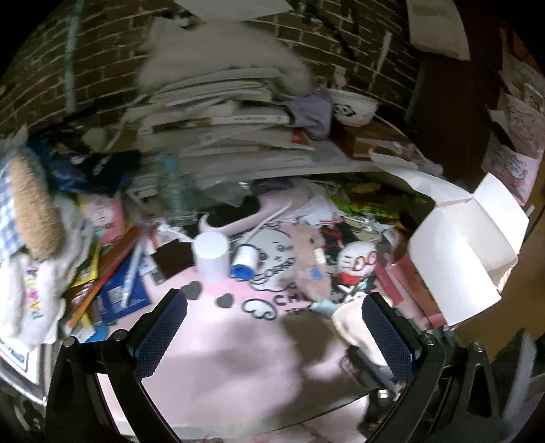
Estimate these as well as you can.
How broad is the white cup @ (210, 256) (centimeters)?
3.9 cm
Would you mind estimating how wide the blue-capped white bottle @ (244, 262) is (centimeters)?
3.0 cm
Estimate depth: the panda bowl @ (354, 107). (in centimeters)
31.5 cm
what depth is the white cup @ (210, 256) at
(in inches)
8.3 in
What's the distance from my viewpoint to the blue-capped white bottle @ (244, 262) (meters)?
0.239 m
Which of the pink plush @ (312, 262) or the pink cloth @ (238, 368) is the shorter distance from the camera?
the pink cloth
